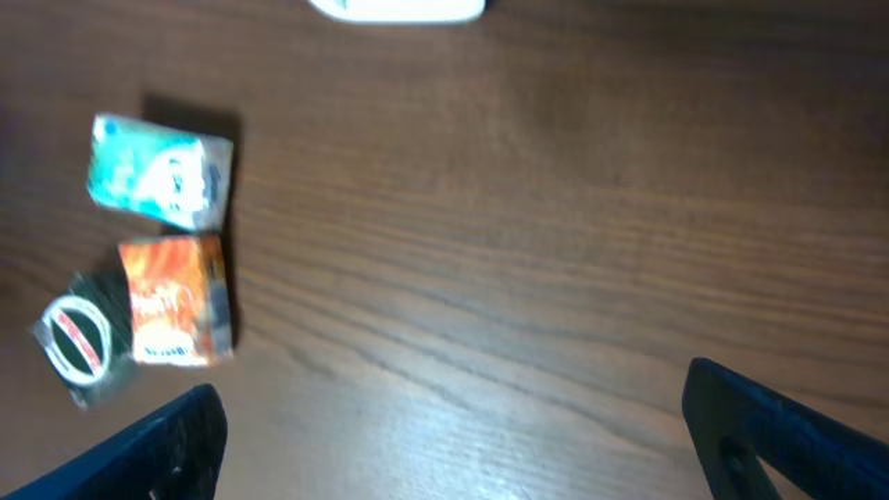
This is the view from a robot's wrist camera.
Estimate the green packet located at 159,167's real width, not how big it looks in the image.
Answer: Close to 2.0 inches.
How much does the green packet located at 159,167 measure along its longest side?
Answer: Roughly 2.9 inches.
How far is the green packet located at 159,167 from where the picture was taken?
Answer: 9.4 inches.
